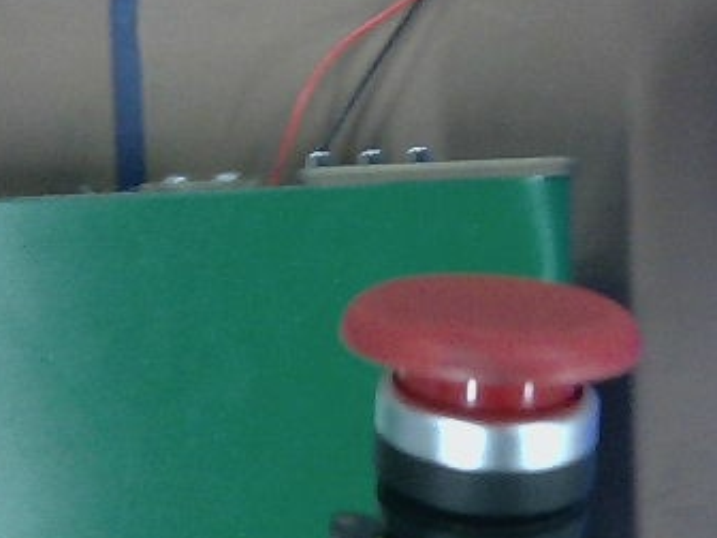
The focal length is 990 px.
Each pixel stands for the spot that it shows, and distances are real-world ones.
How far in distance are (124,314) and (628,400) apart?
18.6 cm

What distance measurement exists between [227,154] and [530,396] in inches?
9.36

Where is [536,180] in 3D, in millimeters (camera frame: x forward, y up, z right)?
(287, 26, 52)

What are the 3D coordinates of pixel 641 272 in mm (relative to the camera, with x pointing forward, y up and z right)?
(359, -1, 103)

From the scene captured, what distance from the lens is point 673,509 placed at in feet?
1.194

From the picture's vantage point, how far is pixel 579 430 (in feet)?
0.438

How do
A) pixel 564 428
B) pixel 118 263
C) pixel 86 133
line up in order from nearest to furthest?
pixel 564 428, pixel 118 263, pixel 86 133

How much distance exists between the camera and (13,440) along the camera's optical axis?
11.20 inches

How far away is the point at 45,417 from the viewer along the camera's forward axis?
0.285 meters

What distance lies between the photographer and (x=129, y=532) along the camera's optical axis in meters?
0.287

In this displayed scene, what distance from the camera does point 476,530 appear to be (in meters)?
0.132

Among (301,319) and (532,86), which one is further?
(532,86)

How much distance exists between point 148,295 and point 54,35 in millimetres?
118

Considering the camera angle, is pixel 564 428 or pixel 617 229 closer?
pixel 564 428

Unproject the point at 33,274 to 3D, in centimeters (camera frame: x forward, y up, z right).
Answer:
(28.3, -0.2, -9.2)

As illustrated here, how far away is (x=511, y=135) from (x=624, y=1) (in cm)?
6.3

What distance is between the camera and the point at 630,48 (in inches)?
14.02

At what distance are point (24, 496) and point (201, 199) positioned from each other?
0.099 metres

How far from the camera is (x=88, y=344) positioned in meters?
0.284

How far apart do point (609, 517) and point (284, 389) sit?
148mm

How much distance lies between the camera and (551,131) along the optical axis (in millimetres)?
356

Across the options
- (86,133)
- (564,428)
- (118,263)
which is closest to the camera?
(564,428)

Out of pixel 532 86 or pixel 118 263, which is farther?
pixel 532 86
